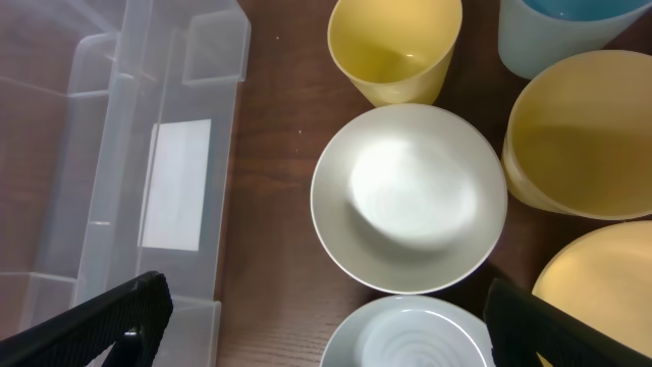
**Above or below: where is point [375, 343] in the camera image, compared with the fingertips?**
In the camera image, point [375, 343] is below the fingertips.

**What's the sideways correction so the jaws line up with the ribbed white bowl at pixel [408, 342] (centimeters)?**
My estimate is 5.9 centimeters to the right.

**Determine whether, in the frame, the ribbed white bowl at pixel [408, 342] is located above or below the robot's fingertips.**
In the frame, the ribbed white bowl at pixel [408, 342] is below the robot's fingertips.

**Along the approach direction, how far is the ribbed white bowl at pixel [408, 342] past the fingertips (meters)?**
Around 0.091 meters to go.

